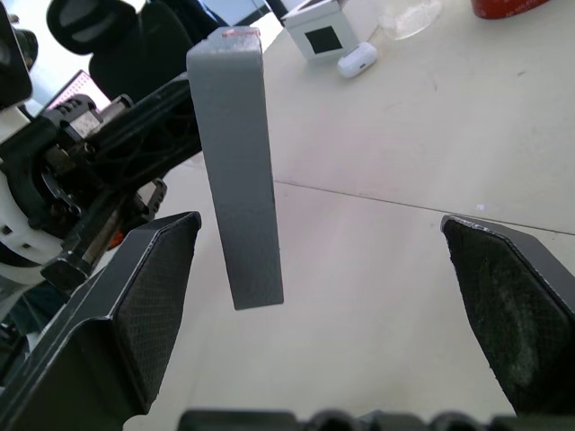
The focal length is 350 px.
Q: In this photo, does point (539, 397) lie less than 3 cm from the point the shot was taken from?
A: No.
Q: Work out how far point (542, 364) is from the camera's viewpoint. In centimetres, please.
A: 6.1
Q: How far from point (141, 216) is point (72, 270)? In centimetres, please.
A: 4.4
